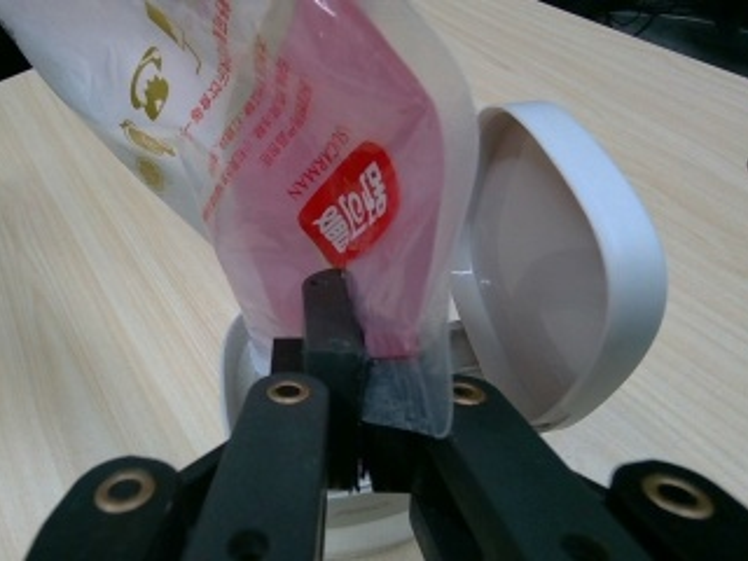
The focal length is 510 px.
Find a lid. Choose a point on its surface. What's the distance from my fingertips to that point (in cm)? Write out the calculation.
Where the fingertips would meet: at (343, 319), depth ≈ 11.2 cm
Lid: at (559, 260), depth ≈ 11.9 cm
Ahead = object depth − fingertip depth = 11.9 − 11.2 = 0.7 cm
Right of the fingertips ≈ 5.2 cm
Down from the fingertips ≈ -1.3 cm
Distance = √(ahead² + right² + down²) = √(0.7² + 5.2² + (-1.3)²) = 5.4 cm
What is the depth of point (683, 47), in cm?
145.4
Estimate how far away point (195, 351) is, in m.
0.296
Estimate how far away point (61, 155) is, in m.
0.430
